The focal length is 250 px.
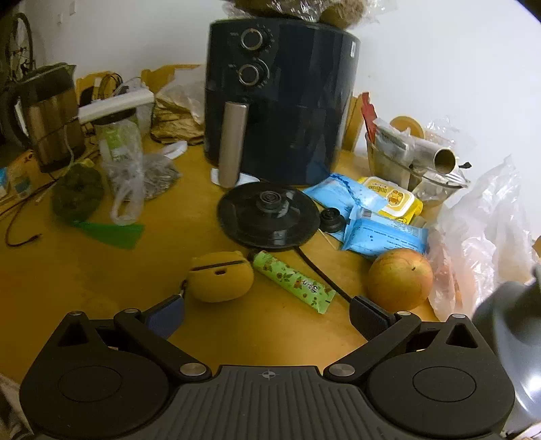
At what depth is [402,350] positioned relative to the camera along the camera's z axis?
2.76 inches

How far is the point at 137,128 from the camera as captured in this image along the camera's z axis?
0.402 meters

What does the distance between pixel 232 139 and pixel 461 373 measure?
351 mm

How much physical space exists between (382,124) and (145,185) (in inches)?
15.80

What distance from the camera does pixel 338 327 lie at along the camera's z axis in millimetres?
261

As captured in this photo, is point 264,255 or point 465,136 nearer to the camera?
point 264,255

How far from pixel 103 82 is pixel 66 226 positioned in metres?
0.925

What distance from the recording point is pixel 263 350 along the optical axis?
237 millimetres

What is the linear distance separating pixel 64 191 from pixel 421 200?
61.5cm

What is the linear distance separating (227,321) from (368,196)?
0.280 metres

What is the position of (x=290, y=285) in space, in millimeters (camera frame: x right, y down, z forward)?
(26, 55, 280)

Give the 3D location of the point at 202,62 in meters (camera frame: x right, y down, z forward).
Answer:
(-0.221, -0.588, 0.691)

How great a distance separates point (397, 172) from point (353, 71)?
7.27 inches

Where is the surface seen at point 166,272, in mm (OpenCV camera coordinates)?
(-123, 44, 292)

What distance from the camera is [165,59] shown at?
28.35 inches

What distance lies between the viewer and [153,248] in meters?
0.316

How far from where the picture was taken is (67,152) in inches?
18.02

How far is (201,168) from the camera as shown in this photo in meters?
0.472

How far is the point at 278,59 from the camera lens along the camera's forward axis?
289 millimetres

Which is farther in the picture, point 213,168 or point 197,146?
point 197,146

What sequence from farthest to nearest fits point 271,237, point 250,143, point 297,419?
point 250,143 → point 271,237 → point 297,419

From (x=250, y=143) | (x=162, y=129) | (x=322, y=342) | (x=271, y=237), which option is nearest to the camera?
(x=322, y=342)

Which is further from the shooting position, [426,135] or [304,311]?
[426,135]
